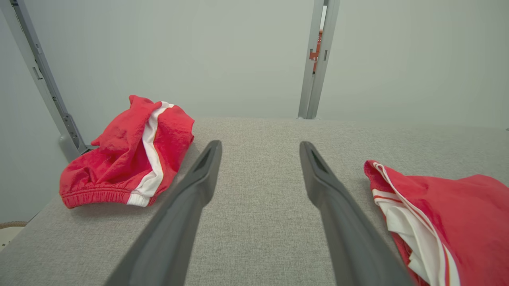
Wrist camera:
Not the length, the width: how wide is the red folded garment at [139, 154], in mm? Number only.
164
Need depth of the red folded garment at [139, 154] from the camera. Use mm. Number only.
247
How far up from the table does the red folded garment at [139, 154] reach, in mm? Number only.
97
